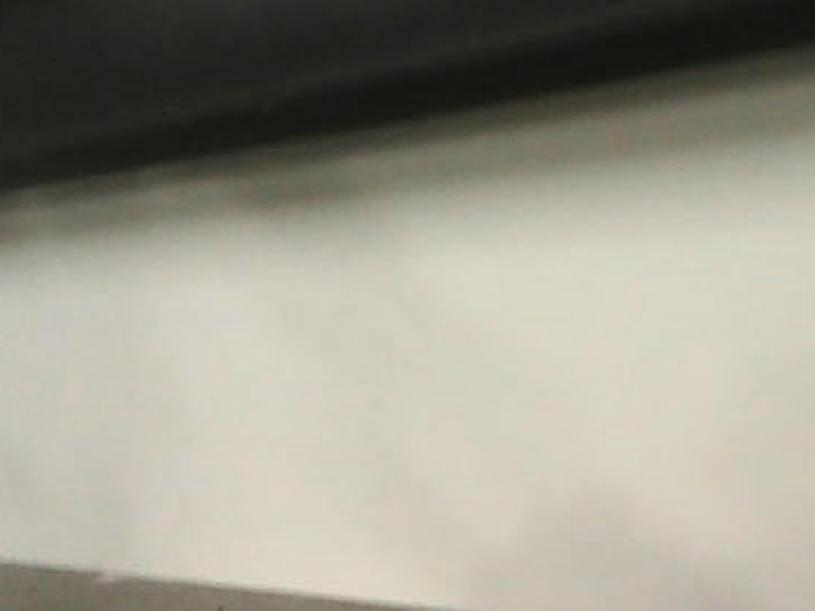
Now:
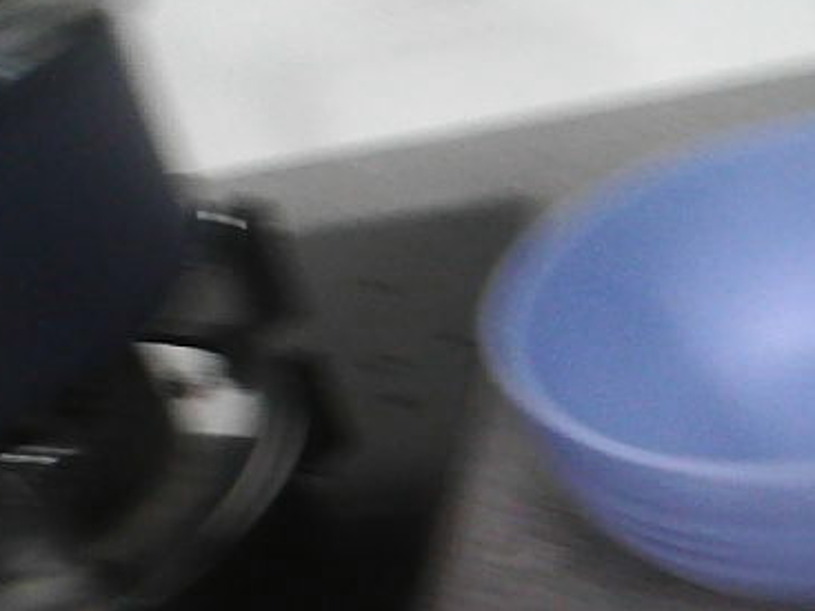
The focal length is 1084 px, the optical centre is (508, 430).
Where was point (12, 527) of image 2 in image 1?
out of view
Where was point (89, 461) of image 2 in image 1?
out of view
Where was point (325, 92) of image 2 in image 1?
[786, 609]
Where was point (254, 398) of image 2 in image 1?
out of view
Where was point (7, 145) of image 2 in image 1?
out of view
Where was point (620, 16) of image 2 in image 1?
out of view
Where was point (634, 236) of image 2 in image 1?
out of view
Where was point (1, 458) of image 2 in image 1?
out of view
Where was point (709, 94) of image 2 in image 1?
out of view
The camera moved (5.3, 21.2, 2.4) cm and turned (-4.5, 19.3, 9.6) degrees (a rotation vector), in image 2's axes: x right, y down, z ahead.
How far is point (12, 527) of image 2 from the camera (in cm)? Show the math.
Same point in image 1: out of view, so can't triangulate
Estimated depth ~ 30.6 cm
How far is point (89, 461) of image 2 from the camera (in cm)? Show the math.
Same point in image 1: out of view, so can't triangulate
Estimated depth ~ 31.3 cm
